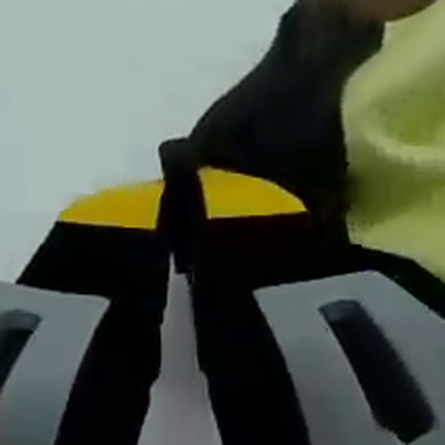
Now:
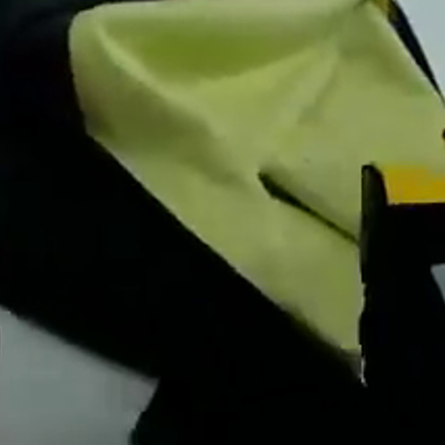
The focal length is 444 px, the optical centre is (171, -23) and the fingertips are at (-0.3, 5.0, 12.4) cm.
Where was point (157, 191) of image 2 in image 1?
[430, 263]
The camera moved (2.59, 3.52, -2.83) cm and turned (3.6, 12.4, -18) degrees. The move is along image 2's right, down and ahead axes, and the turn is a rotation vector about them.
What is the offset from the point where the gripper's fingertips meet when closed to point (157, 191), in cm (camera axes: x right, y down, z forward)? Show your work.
Match in image 1: (430, 263)
Lens distortion: too large to triangulate
Depth by eye ≈ 16.2 cm
Right of the camera ≈ -0.6 cm
Down from the camera ≈ 8.5 cm
From the fingertips = (right, down, depth) − fingertips = (-0.6, 8.5, 16.2) − (-0.3, 5.0, 12.4) = (-0.3, 3.5, 3.8) cm
Between the fingers? no
